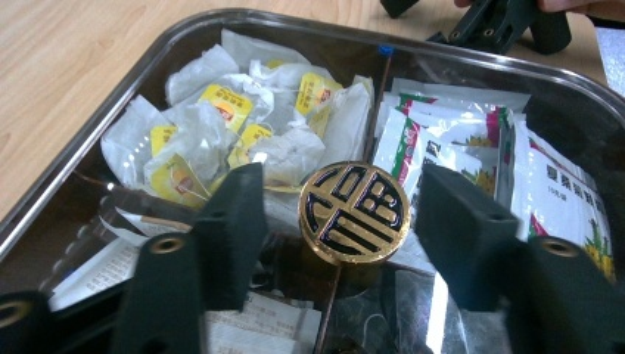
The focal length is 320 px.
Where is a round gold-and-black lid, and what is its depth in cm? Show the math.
Position in the image: (354, 213)
Endpoints: (300, 215), (409, 211)
Apparent span = √((409 − 300)² + (215 − 211)²) = 109 px
Real span ≈ 3.2 cm
Distance = focal length × real span / apparent span = 320 × 3.2 / 109 = 9.4 cm
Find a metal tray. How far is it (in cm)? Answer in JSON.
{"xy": [67, 183], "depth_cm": 13.7}
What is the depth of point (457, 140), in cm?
17.2
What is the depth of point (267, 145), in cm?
13.8
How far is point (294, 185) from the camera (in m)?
0.143
